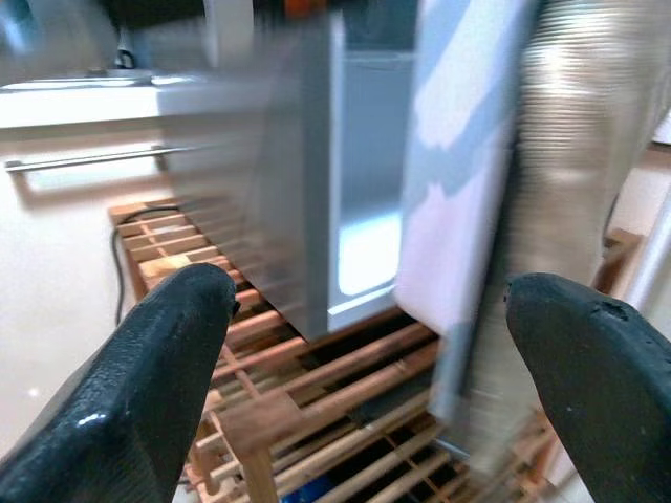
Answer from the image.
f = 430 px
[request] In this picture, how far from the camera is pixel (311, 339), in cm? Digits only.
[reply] 37.0
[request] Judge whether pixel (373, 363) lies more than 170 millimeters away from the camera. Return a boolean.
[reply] True
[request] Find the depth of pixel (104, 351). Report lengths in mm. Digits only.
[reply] 64
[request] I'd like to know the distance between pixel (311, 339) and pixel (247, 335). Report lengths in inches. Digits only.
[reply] 2.9
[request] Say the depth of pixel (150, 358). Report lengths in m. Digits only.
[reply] 0.063
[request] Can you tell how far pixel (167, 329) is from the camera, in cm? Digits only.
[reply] 6.8
